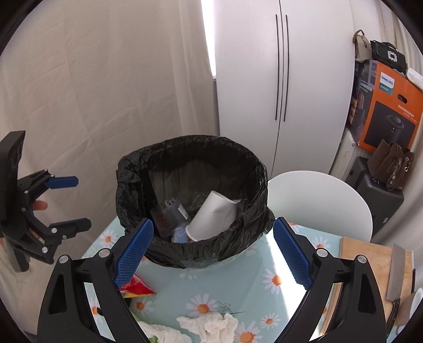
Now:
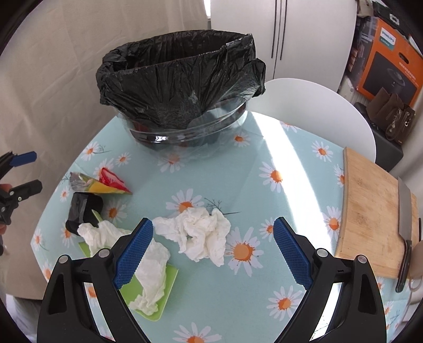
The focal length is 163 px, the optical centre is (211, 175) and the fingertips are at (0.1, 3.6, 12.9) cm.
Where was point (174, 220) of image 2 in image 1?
[195, 320]
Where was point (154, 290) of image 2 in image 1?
out of view
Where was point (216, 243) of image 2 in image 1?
[228, 337]
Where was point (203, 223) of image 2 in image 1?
[218, 324]
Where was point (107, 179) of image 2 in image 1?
[133, 281]
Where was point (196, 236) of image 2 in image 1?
[213, 333]
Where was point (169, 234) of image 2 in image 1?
[192, 329]
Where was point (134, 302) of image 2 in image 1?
out of view
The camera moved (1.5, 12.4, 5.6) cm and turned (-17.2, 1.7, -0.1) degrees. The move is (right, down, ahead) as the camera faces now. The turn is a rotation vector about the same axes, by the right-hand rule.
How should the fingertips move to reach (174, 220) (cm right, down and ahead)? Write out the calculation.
Match in image 1: (195, 320)
Lens distortion: too large to triangulate
Depth ≈ 19.5 cm
Right of the camera ≈ -4.6 cm
Down from the camera ≈ 5.6 cm
From the fingertips = (right, down, depth) − fingertips = (-4.6, 5.6, 19.5) − (0.1, 3.6, 12.9) = (-4.7, 2.0, 6.6) cm
Is that point where the fingertips would close? no
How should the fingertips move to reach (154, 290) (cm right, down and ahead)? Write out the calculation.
Match in image 1: out of view, so can't triangulate
Depth ≈ 14.6 cm
Right of the camera ≈ -6.5 cm
Down from the camera ≈ 13.2 cm
From the fingertips = (right, down, depth) − fingertips = (-6.5, 13.2, 14.6) − (0.1, 3.6, 12.9) = (-6.6, 9.6, 1.7) cm
Is that point where the fingertips would close? no
